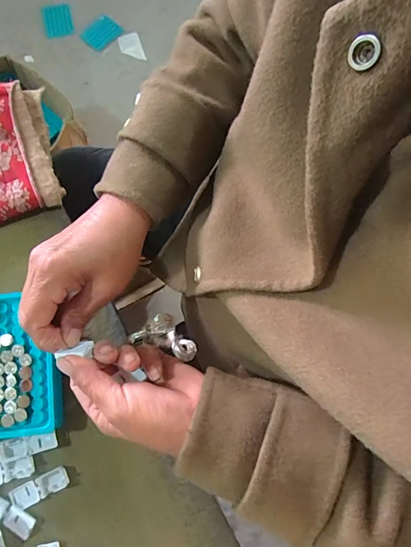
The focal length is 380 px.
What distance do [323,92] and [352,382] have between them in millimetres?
138

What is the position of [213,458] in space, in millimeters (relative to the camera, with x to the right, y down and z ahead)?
(4, 123, 253)

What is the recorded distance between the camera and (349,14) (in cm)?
13.4

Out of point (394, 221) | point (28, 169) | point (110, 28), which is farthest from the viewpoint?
point (110, 28)

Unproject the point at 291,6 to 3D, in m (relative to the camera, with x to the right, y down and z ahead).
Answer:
(0.041, -0.133, 0.191)

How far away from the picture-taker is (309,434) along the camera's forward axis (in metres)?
0.26

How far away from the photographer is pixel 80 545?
0.33 m

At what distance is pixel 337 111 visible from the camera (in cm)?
15.0

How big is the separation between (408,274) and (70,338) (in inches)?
8.92

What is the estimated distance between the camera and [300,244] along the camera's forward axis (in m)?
0.24

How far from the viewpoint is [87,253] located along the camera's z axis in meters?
0.26

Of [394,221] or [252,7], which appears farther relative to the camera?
[252,7]

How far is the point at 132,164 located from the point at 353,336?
19.3 cm

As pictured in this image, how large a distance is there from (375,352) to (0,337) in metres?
0.31

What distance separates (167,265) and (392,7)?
406 millimetres

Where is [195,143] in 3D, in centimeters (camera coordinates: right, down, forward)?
(-0.9, -10.3, 29.5)

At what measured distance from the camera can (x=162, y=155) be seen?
28.5cm

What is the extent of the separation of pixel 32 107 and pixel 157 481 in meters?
0.42

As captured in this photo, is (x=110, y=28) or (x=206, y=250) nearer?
(x=206, y=250)

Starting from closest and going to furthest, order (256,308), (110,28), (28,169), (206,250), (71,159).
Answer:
(256,308) → (206,250) → (28,169) → (71,159) → (110,28)

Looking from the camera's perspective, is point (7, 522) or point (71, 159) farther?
point (71, 159)

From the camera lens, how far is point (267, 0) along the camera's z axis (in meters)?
0.26

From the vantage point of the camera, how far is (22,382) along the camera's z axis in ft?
1.08
